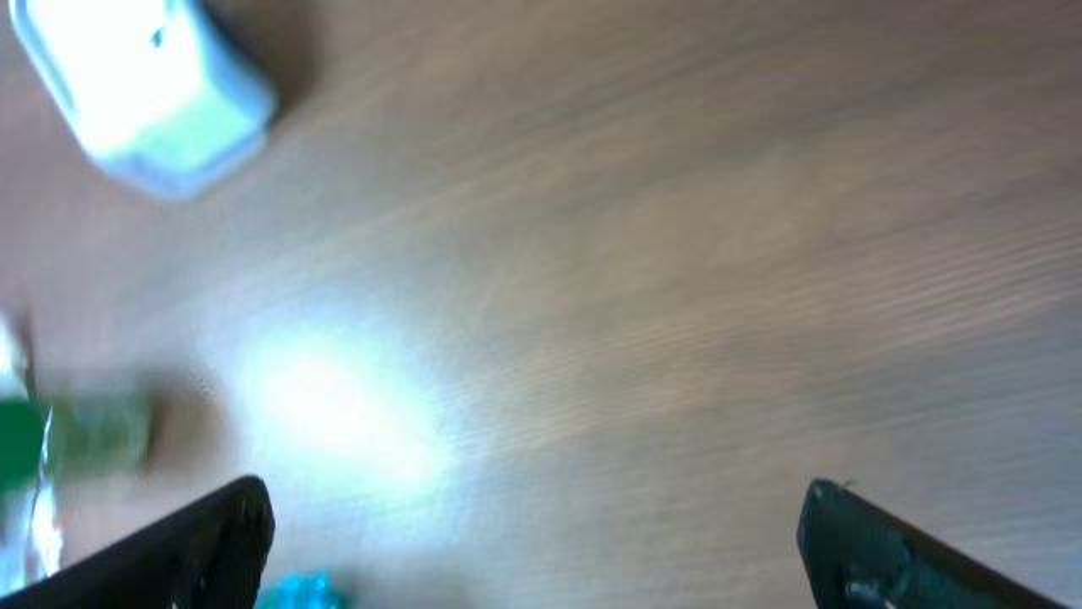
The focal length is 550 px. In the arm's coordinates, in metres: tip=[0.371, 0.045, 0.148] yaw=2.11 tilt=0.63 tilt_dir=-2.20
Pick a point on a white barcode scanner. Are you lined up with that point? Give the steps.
White barcode scanner: at (166, 100)
Going straight down, the gripper lands at: (634, 430)
Gap right in the image ≈ -0.246 m
Gap up in the image ≈ 0.172 m
Image right, in the arm's axes = (cos(yaw), sin(yaw)) = (cos(2.11), sin(2.11)) = (-0.513, 0.858)
Image up, in the arm's axes = (-sin(yaw), cos(yaw)) = (-0.858, -0.513)
Move = gap right × image right + gap up × image up = -0.246 × (-0.513, 0.858) + 0.172 × (-0.858, -0.513) = (-0.021, -0.299) m
Goal = tip + move = (0.371, 0.045) + (-0.021, -0.299) = (0.350, -0.254) m
Length of the move = √((-0.021)² + (-0.299)²) = 0.300 m
Lined up (within 0.02 m)? 0.300 ≥ 0.02, so no
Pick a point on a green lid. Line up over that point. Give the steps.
Green lid: at (24, 449)
Going straight down, the gripper lands at: (634, 430)
Gap right in the image ≈ -0.328 m
Gap up in the image ≈ -0.018 m
Image right, in the arm's axes = (cos(yaw), sin(yaw)) = (cos(2.11), sin(2.11)) = (-0.513, 0.858)
Image up, in the arm's axes = (-sin(yaw), cos(yaw)) = (-0.858, -0.513)
Move = gap right × image right + gap up × image up = -0.328 × (-0.513, 0.858) + (-0.018) × (-0.858, -0.513) = (0.184, -0.272) m
Goal = tip + move = (0.371, 0.045) + (0.184, -0.272) = (0.555, -0.227) m
Length of the move = √(0.184² + (-0.272)²) = 0.328 m
Lined up to begin with (within 0.02 m)? 0.328 ≥ 0.02, so no
